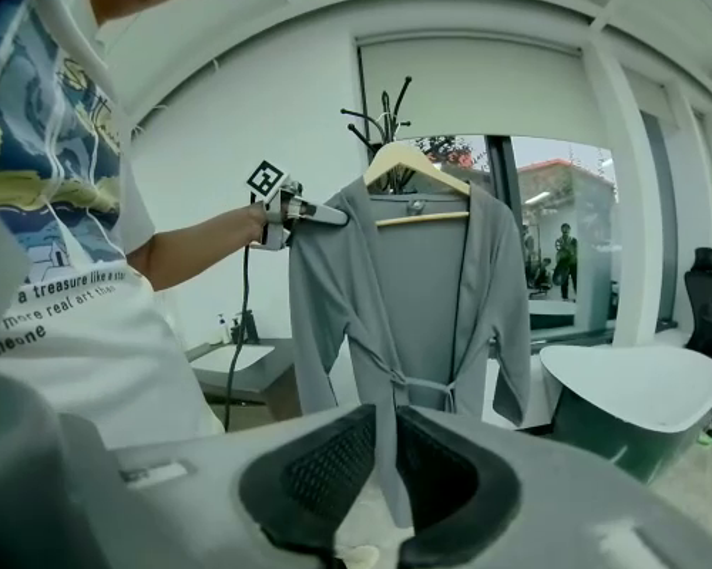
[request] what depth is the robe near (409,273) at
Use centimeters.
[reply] 40.0
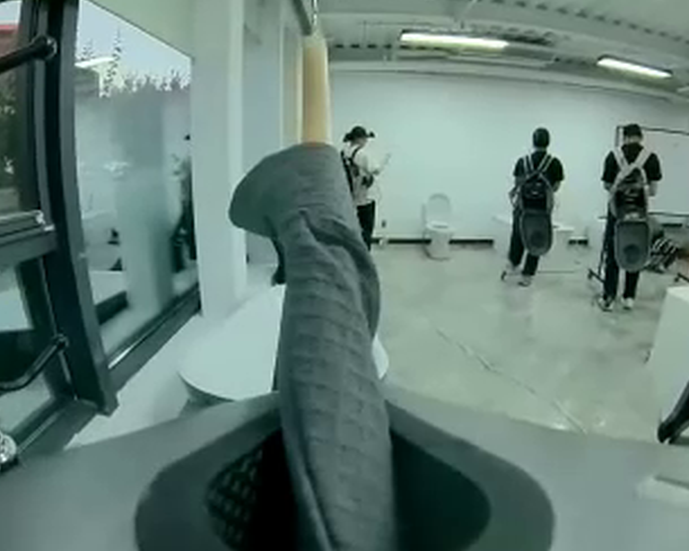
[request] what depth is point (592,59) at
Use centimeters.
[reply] 339.9
